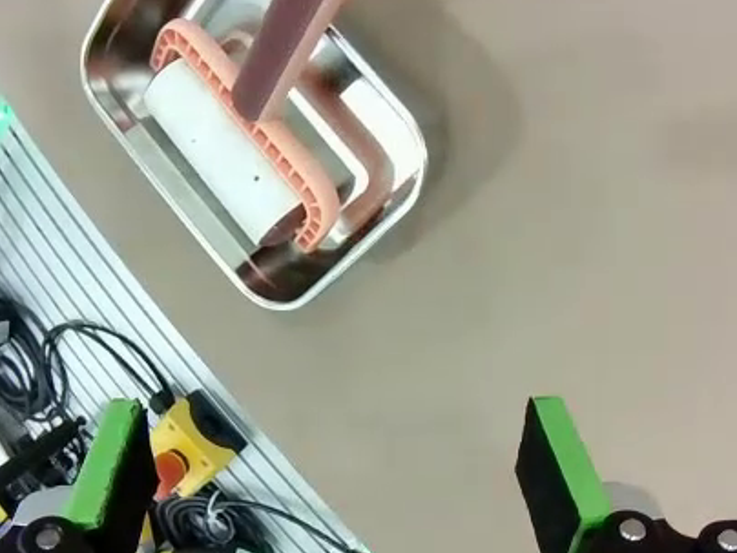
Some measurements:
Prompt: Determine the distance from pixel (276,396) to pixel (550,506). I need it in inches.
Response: approx. 12.3 in

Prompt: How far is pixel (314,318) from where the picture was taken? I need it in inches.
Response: approx. 15.0 in

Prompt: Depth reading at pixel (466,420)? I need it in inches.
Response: approx. 14.2 in

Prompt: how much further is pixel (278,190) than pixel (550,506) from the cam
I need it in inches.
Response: approx. 7.7 in

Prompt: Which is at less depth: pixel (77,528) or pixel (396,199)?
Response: pixel (77,528)

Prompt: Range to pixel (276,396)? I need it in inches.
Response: approx. 16.3 in

